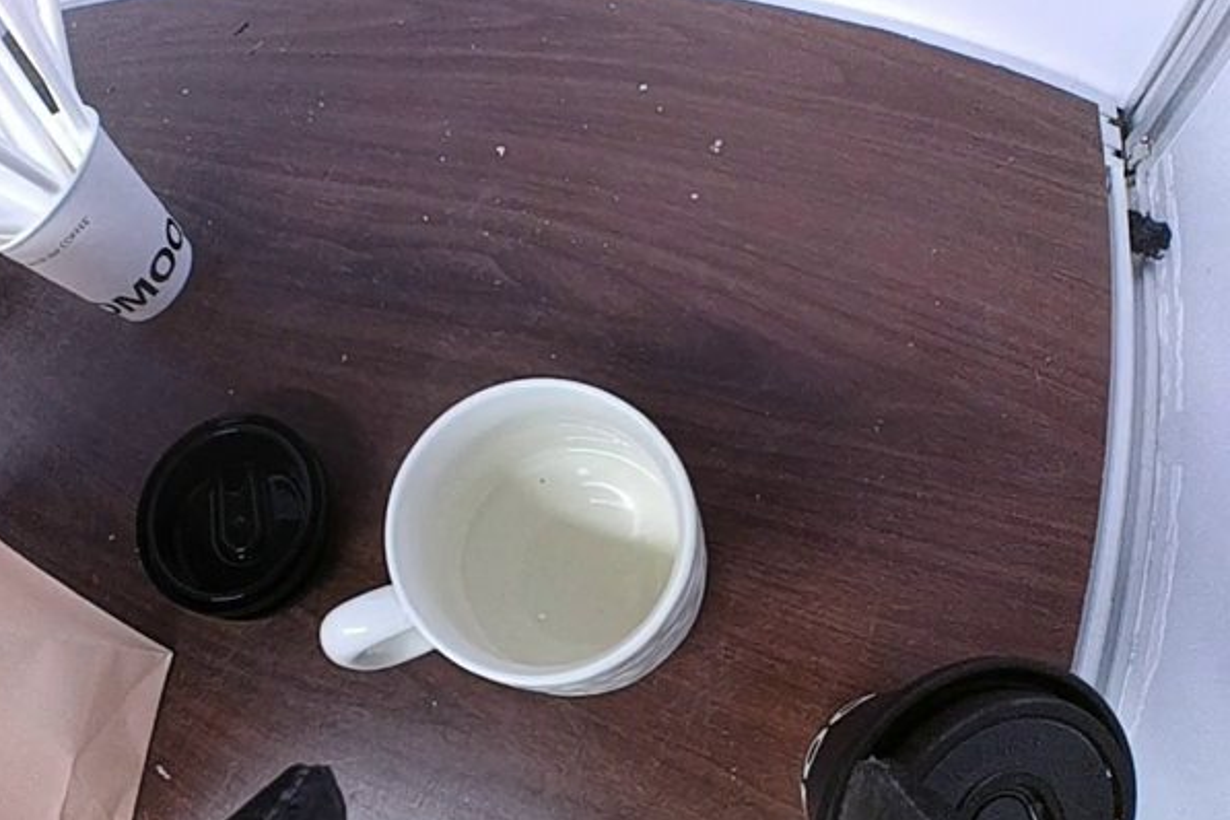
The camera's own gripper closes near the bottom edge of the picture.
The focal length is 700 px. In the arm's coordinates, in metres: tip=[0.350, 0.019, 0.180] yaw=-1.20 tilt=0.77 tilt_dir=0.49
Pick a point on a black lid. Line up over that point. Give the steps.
Black lid: at (233, 501)
Where the gripper would land: (646, 735)
Gap right in the picture ≈ -0.173 m
Gap up in the picture ≈ 0.094 m
Picture right, in the arm's axes = (cos(yaw), sin(yaw)) = (cos(-1.20), sin(-1.20)) = (0.362, -0.932)
Picture up, in the arm's axes = (-sin(yaw), cos(yaw)) = (0.932, 0.362)
Move = gap right · picture right + gap up · picture up = -0.173 · (0.362, -0.932) + 0.094 · (0.932, 0.362) = (0.025, 0.195) m
Goal = tip + move = (0.350, 0.019) + (0.025, 0.195) = (0.375, 0.214) m
Distance to move = √(0.025² + 0.195²) = 0.197 m
Lined up before moving (within 0.02 m)? 0.197 ≥ 0.02, so no
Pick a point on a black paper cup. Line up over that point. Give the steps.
Black paper cup: at (1012, 742)
Where the gripper would land: (646, 735)
Gap right in the picture ≈ 0.090 m
Gap up in the picture ≈ -0.002 m
Picture right, in the arm's axes = (cos(yaw), sin(yaw)) = (cos(-1.20), sin(-1.20)) = (0.362, -0.932)
Picture up, in the arm's axes = (-sin(yaw), cos(yaw)) = (0.932, 0.362)
Move = gap right · picture right + gap up · picture up = 0.090 · (0.362, -0.932) + (-0.002) · (0.932, 0.362) = (0.031, -0.085) m
Goal = tip + move = (0.350, 0.019) + (0.031, -0.085) = (0.381, -0.066) m
Distance to move = √(0.031² + (-0.085)²) = 0.090 m
Lined up before moving (within 0.02 m)? 0.090 ≥ 0.02, so no
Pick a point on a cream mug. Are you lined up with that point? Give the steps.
Cream mug: at (544, 532)
Where the gripper would land: (646, 735)
Gap right in the picture ≈ -0.036 m
Gap up in the picture ≈ 0.081 m
Picture right, in the arm's axes = (cos(yaw), sin(yaw)) = (cos(-1.20), sin(-1.20)) = (0.362, -0.932)
Picture up, in the arm's axes = (-sin(yaw), cos(yaw)) = (0.932, 0.362)
Move = gap right · picture right + gap up · picture up = -0.036 · (0.362, -0.932) + 0.081 · (0.932, 0.362) = (0.062, 0.063) m
Goal = tip + move = (0.350, 0.019) + (0.062, 0.063) = (0.412, 0.082) m
Distance to move = √(0.062² + 0.063²) = 0.088 m
Lined up (within 0.02 m)? 0.088 ≥ 0.02, so no
